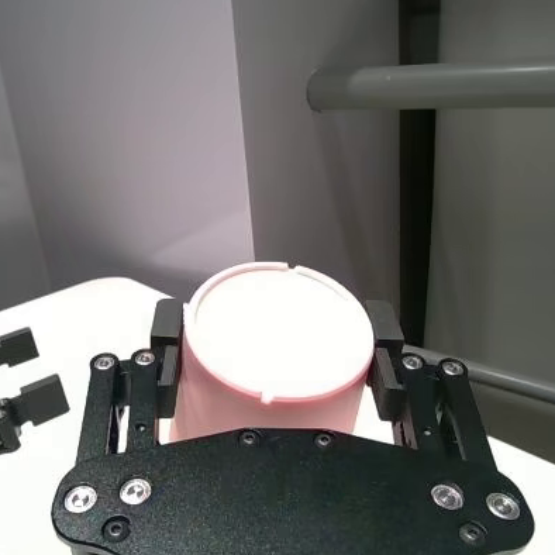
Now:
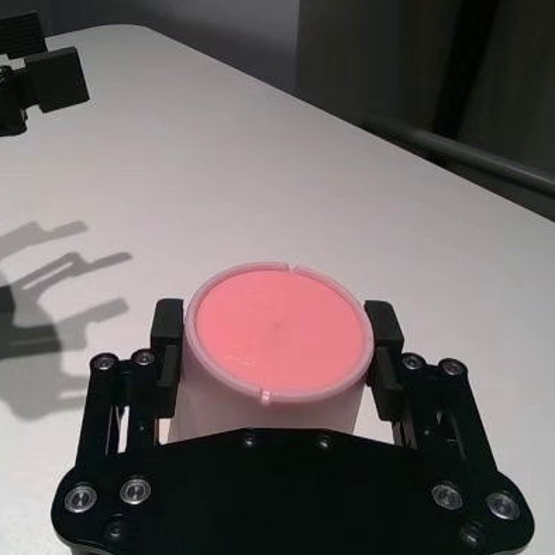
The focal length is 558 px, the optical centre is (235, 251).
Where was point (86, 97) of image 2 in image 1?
[67, 407]
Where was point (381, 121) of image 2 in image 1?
hidden
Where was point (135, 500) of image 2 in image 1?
on the gripper
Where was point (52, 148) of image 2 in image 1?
hidden
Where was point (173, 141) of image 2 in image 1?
hidden
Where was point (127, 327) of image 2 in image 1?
out of view
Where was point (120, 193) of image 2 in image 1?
hidden
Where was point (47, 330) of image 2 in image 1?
out of view
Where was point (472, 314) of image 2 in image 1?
hidden
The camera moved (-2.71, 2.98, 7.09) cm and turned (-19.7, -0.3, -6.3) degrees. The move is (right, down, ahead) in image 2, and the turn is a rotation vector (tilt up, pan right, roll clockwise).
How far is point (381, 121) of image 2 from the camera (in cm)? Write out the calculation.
Same point in image 1: hidden, so can't triangulate
Depth by eye ~ 74.2 cm
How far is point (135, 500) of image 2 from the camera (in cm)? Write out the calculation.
Same point in image 1: it moves with the camera, so can't triangulate
Depth by eye ~ 10.3 cm
